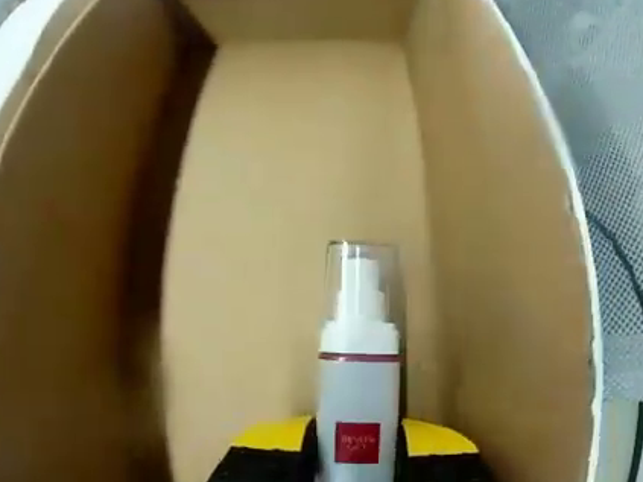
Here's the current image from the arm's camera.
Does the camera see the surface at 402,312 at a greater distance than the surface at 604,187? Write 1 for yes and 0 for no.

0

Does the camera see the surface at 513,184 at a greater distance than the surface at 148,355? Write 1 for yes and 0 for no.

0

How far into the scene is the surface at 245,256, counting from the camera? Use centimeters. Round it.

14

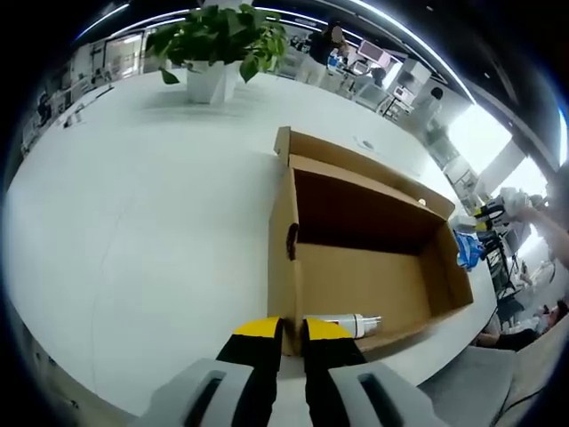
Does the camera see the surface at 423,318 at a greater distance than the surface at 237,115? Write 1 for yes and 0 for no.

0

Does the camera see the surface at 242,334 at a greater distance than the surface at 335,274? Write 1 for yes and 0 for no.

0

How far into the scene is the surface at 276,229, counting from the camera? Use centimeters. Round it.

18

